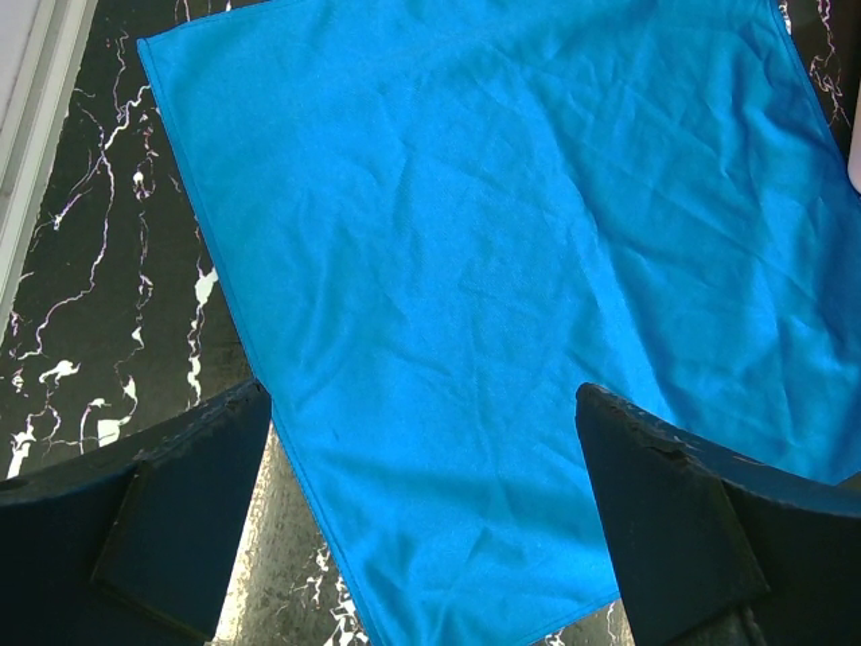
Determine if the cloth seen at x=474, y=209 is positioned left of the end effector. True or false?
False.
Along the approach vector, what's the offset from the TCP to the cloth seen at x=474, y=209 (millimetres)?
224
